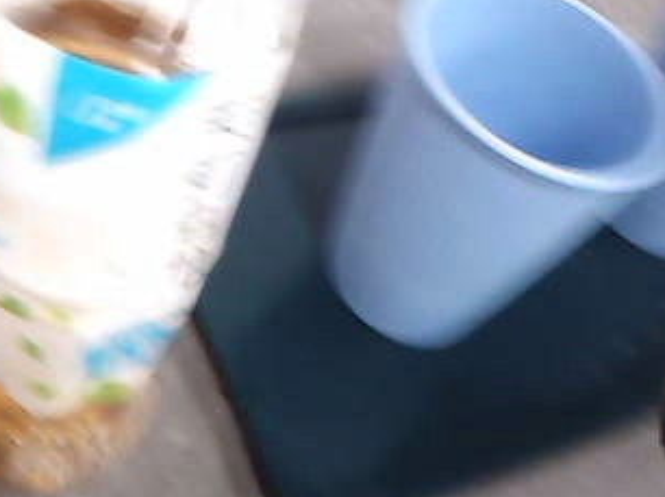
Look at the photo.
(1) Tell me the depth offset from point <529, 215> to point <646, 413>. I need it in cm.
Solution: 8.6 cm
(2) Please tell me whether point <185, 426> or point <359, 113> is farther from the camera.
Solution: point <359, 113>
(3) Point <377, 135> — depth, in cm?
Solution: 29.7 cm
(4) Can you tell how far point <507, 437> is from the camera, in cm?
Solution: 33.3 cm
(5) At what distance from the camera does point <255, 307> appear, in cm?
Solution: 33.0 cm
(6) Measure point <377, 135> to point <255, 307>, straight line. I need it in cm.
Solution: 7.4 cm
